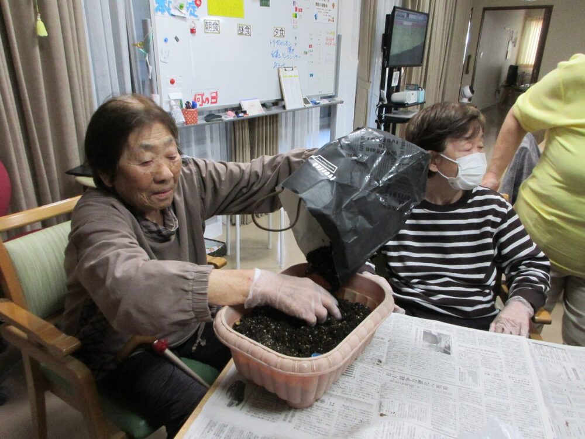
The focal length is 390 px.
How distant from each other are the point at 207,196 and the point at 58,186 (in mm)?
1036

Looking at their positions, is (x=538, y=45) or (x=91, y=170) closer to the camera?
(x=91, y=170)

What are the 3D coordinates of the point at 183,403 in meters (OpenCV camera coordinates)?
(-0.27, 0.46, 0.97)

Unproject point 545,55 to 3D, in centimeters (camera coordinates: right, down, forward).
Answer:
(437, -282, 676)

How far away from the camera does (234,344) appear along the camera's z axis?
26.6 inches

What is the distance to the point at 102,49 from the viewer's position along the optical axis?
1963 mm

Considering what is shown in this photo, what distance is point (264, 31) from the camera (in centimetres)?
282

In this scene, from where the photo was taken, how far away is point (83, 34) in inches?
71.0

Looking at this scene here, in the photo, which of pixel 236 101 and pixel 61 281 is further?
pixel 236 101

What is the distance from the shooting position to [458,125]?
48.0 inches

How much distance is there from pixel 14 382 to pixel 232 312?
1.54m

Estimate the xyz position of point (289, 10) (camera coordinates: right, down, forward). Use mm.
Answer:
(-24, -1592, 2982)

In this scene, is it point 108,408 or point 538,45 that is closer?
point 108,408

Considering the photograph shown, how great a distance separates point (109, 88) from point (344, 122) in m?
2.79

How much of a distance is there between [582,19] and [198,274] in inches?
324

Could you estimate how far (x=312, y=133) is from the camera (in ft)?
12.6

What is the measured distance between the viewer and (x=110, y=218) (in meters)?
0.90

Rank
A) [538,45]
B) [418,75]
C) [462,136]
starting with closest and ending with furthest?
[462,136] → [418,75] → [538,45]

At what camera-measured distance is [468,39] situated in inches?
302

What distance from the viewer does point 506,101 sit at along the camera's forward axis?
10289 millimetres

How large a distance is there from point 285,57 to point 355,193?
261 cm

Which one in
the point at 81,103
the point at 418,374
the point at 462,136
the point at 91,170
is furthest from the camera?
the point at 81,103

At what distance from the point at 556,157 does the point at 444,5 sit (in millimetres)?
5332
